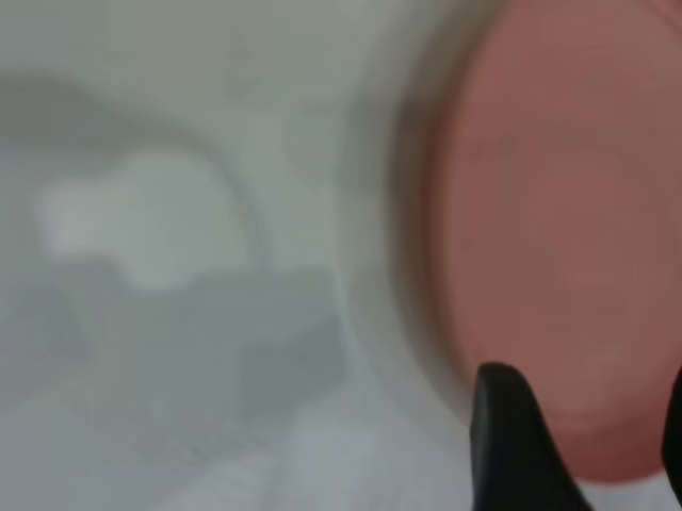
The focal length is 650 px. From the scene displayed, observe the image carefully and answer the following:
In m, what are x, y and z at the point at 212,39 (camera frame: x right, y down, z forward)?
(-0.038, -0.063, 0.185)

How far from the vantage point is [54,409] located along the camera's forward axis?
175 mm

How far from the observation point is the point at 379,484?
223 millimetres

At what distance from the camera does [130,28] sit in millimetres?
175

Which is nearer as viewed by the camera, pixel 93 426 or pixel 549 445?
pixel 549 445

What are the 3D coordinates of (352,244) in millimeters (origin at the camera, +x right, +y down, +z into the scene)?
(1, -6, 210)

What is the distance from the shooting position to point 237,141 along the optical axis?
19.0 centimetres

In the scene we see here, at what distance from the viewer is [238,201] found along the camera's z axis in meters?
0.192

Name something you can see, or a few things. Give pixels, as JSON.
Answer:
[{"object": "plate", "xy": [554, 233]}]

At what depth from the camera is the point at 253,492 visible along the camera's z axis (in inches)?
7.96

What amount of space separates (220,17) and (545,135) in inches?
4.77

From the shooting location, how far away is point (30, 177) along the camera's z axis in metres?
0.168

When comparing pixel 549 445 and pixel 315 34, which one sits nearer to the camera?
pixel 549 445

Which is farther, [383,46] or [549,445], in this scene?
[383,46]

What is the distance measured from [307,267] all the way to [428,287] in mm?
46

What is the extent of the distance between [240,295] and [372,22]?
9.5 cm

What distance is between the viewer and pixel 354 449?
0.217 m
